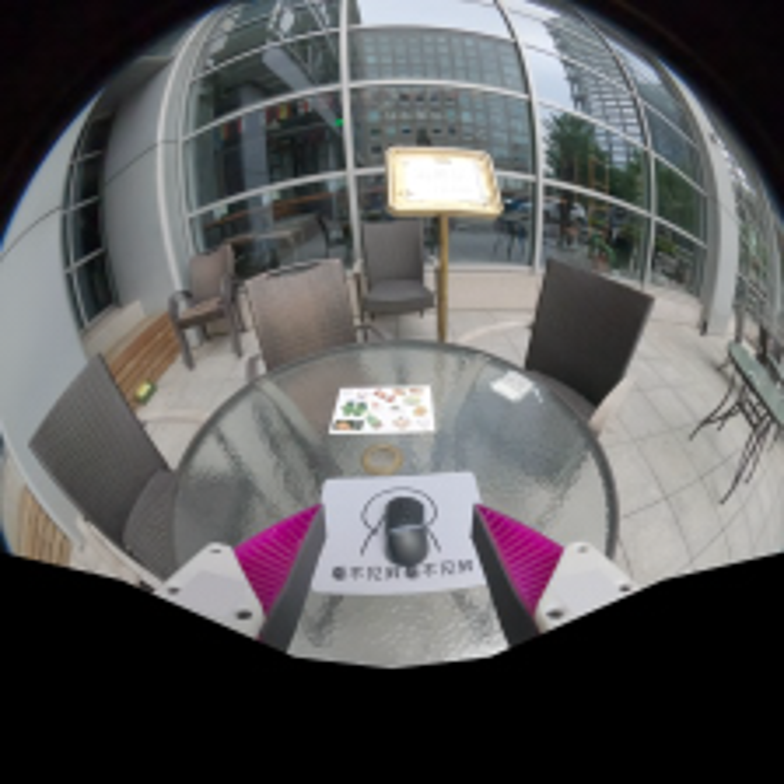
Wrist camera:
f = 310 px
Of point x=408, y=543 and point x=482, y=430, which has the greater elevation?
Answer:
Point x=408, y=543
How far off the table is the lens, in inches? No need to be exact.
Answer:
17 inches
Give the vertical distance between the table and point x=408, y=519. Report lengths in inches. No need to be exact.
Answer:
2 inches
